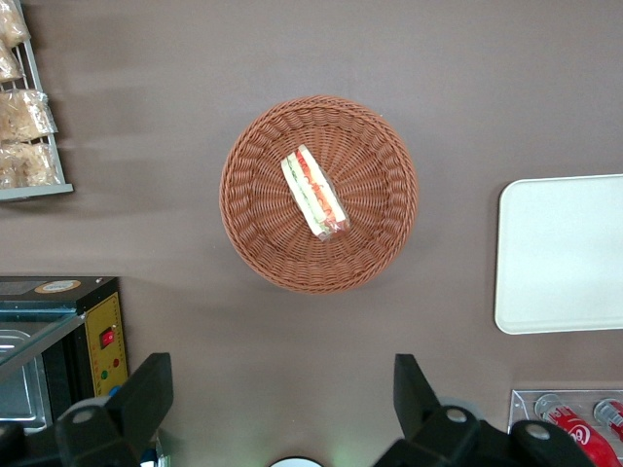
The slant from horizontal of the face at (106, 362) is 89°.
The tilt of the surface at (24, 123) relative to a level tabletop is 11°.
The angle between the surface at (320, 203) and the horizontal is 37°.
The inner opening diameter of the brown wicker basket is 10.8 inches.
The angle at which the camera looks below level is 79°.
